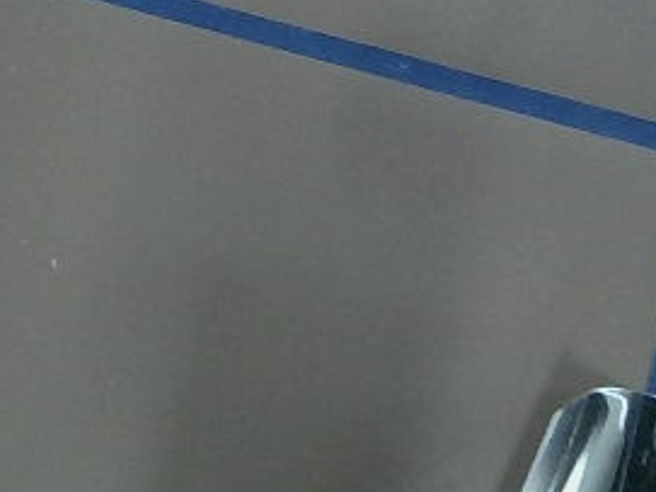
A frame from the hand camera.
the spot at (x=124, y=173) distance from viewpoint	41 cm
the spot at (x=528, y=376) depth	39 cm
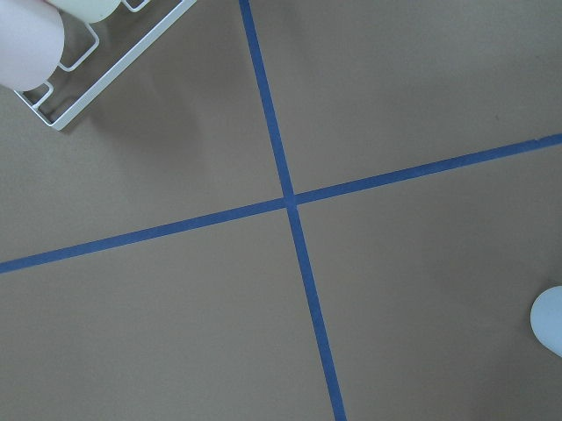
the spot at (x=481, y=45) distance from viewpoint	39 cm
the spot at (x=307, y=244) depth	38 cm
